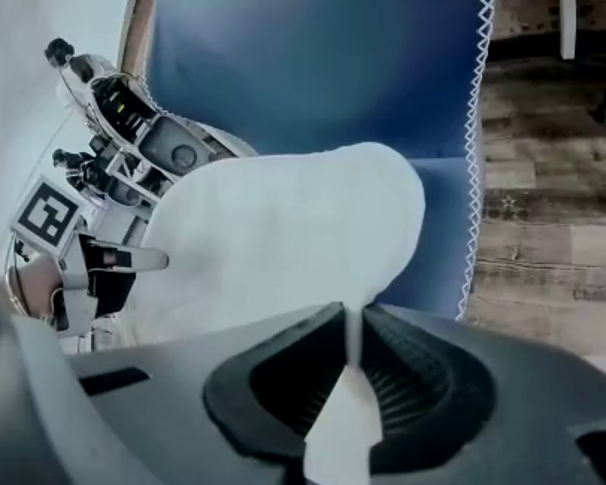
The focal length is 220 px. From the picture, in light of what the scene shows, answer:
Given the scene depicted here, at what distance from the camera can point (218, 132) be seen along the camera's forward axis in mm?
682

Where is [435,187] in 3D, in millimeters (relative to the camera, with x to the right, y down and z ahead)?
(121, -48, 180)

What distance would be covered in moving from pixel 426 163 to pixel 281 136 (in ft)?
0.68

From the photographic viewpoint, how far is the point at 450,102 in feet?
0.41

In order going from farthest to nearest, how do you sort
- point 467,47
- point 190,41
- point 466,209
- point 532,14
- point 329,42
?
point 532,14, point 190,41, point 466,209, point 329,42, point 467,47

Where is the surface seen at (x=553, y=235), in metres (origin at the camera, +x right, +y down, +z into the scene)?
(0.600, 0.017, 0.352)

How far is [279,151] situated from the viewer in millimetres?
349

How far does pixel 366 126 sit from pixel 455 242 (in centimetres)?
14.2

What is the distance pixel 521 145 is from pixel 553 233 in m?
0.30

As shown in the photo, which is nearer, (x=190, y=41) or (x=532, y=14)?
(x=190, y=41)

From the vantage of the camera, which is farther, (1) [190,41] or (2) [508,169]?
(2) [508,169]

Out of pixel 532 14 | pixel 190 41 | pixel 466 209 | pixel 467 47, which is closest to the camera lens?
pixel 467 47

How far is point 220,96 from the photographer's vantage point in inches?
10.82

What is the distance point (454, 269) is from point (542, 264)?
1.604 ft

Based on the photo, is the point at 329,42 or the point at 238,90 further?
the point at 238,90

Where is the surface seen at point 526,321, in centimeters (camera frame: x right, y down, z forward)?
(49.0, 21.5, 36.6)

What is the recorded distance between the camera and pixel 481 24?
6.1 centimetres

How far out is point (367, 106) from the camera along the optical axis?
6.94 inches

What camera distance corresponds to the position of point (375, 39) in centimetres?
11.3

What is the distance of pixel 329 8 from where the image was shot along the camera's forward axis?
0.356 feet

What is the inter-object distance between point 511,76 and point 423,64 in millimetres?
941

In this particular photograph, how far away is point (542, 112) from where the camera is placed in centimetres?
39.3

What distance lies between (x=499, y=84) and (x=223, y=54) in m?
0.98
